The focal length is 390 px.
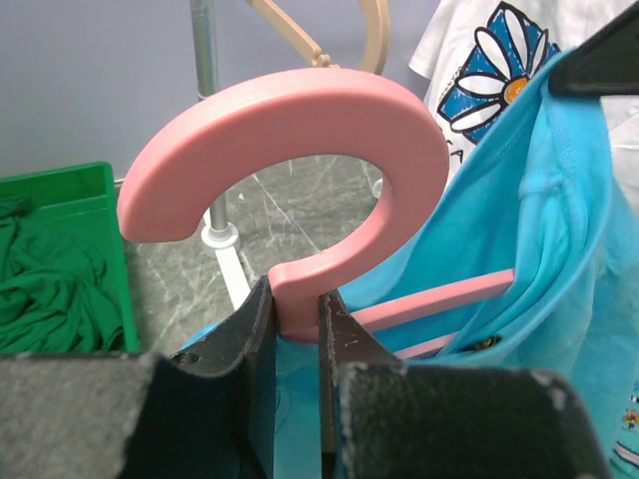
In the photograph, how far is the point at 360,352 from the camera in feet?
0.264

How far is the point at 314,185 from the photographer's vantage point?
731 millimetres

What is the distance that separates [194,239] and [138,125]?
21.4cm

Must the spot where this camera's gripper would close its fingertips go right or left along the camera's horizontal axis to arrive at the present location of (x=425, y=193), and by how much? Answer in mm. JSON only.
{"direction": "right", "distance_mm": 34}

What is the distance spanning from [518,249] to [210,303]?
17.55 inches

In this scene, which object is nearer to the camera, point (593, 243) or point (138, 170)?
point (138, 170)

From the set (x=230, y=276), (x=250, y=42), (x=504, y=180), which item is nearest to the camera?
(x=504, y=180)

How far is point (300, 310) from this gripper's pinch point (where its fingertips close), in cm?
4.1

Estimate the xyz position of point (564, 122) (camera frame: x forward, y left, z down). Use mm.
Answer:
(183, -117, -57)

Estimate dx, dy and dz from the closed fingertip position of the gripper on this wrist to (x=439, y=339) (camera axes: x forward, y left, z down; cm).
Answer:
(4.4, -6.6, 3.1)

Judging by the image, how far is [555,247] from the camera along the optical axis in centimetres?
18.1

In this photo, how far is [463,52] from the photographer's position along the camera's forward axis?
64.1 centimetres

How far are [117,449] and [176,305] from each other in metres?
0.547

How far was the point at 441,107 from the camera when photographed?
684 mm

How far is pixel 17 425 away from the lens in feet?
0.099

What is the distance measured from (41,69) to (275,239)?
0.404 m

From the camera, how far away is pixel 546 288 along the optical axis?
18.1 centimetres

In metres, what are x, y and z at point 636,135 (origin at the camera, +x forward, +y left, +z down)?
(0.391, -0.322, -0.108)

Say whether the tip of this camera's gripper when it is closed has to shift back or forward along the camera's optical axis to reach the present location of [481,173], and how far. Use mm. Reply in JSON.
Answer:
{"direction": "forward", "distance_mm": 55}

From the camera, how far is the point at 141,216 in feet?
0.273

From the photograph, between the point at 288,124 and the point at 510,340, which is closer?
the point at 288,124

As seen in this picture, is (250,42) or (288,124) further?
(250,42)

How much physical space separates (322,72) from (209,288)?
526mm

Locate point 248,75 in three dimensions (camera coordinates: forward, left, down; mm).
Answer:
(657, 118, -282)

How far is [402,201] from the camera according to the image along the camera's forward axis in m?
0.101

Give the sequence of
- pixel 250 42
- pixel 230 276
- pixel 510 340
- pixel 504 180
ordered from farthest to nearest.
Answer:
pixel 250 42 → pixel 230 276 → pixel 504 180 → pixel 510 340

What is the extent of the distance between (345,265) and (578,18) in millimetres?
530
